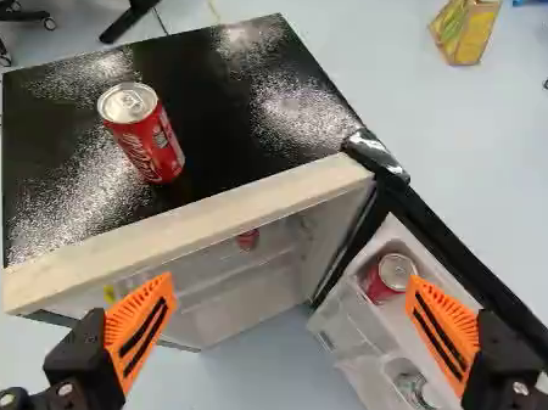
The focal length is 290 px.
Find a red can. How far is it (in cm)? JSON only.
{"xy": [141, 132], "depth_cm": 28.9}
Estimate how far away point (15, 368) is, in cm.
92.0
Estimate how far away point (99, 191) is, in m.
0.357
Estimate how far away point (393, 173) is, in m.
0.371
